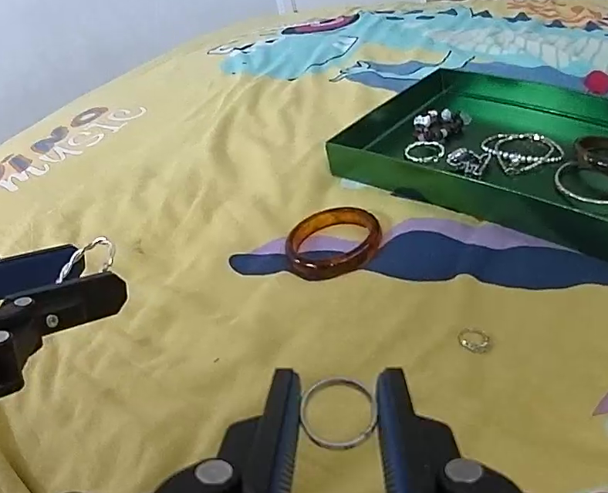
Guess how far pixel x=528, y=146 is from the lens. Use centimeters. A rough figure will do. 41
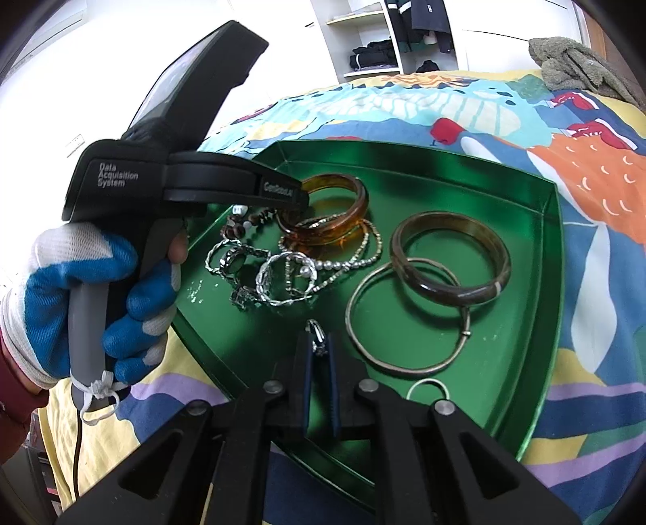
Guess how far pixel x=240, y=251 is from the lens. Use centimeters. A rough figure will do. 18
